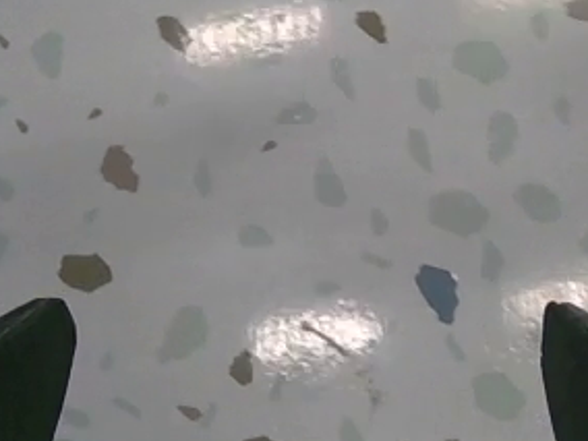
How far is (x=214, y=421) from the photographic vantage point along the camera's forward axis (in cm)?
29.4

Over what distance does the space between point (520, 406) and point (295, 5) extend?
0.513 feet

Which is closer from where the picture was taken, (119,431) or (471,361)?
(471,361)

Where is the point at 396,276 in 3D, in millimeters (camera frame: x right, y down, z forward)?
(35, 19, 275)

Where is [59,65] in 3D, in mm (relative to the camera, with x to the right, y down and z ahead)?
(-79, -53, 277)

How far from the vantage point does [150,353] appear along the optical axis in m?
0.29

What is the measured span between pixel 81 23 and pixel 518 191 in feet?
0.51

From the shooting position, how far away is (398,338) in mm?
279

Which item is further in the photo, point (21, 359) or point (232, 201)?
point (232, 201)

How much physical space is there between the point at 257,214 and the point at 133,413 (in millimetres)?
87

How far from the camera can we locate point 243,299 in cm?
28.4

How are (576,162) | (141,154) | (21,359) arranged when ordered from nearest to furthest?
1. (21,359)
2. (576,162)
3. (141,154)

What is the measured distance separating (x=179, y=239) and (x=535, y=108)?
128 mm

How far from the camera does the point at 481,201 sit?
0.27m

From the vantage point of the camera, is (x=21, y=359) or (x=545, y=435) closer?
(x=21, y=359)

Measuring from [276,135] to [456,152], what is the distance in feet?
0.20

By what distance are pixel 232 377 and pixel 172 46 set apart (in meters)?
0.12

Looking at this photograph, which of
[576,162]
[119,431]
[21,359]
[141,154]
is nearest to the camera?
[21,359]

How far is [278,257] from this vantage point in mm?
279

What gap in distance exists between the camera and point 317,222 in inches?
10.82

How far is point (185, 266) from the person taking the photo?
0.932 ft

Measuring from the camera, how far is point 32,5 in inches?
10.79

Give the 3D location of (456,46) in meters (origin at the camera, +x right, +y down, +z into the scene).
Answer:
(0.053, -0.056, 0.257)
